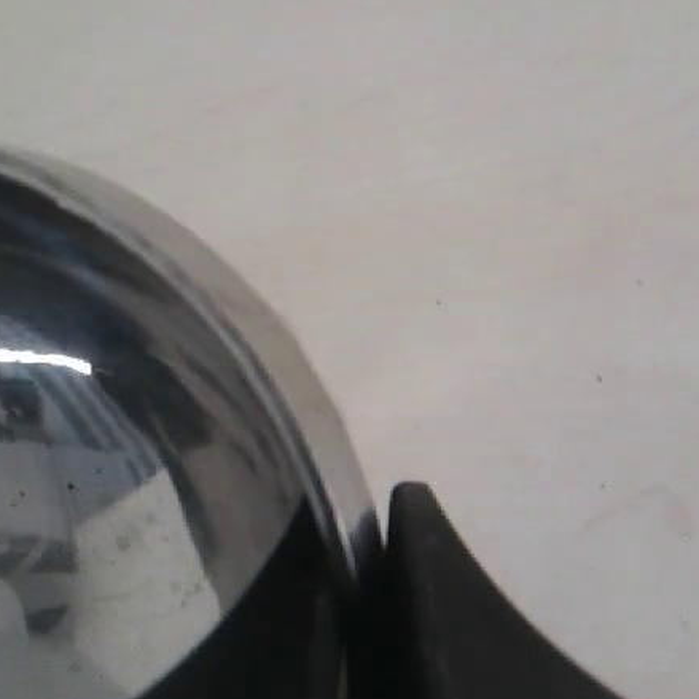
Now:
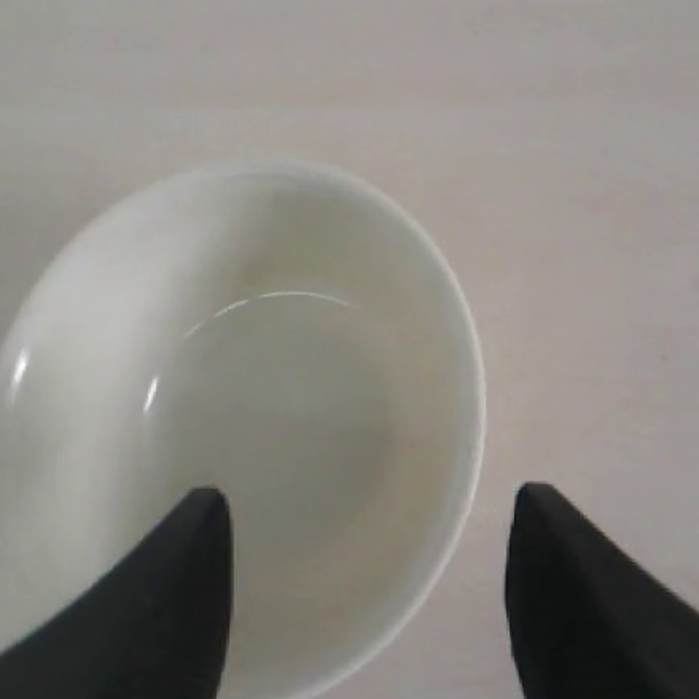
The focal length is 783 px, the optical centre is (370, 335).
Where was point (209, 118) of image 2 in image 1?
out of view
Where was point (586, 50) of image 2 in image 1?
out of view
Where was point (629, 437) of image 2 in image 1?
out of view
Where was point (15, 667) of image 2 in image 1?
on the gripper
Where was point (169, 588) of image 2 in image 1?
on the gripper
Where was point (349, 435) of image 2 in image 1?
out of view
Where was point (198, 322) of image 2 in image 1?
out of view
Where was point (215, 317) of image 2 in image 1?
out of view
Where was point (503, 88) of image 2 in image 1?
out of view
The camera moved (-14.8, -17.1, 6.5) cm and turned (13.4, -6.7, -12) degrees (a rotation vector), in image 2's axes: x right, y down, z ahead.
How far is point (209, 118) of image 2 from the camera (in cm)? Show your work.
Match in image 1: out of view, so can't triangulate
Depth by eye ~ 25.9 cm
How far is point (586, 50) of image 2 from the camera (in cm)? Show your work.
Match in image 1: out of view, so can't triangulate
Depth by eye ~ 22.5 cm
